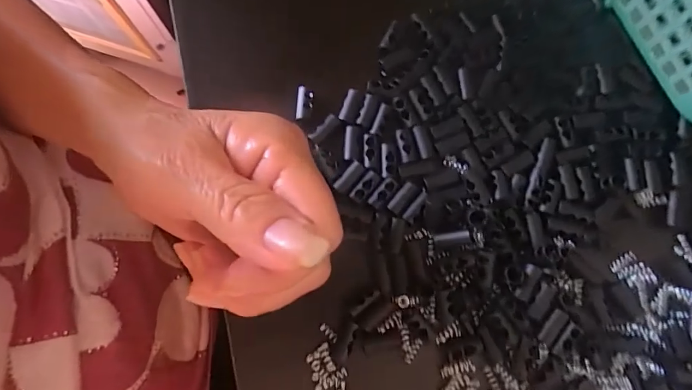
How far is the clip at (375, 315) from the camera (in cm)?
20.2
